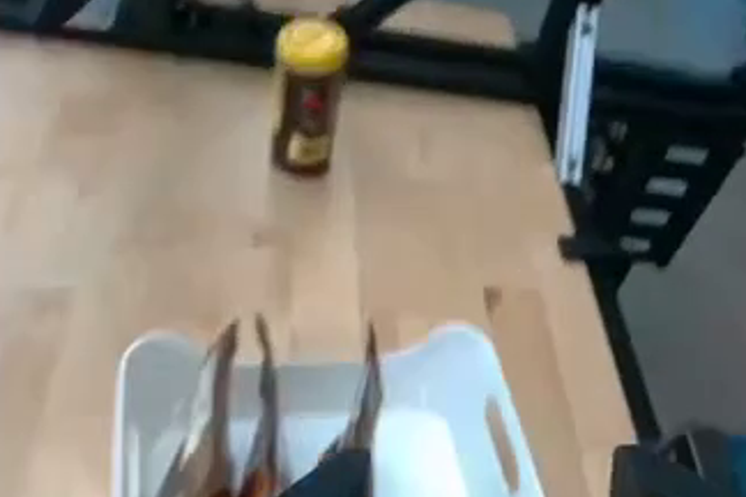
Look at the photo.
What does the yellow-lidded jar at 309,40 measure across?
43 mm
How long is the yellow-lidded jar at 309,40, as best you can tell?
112 mm
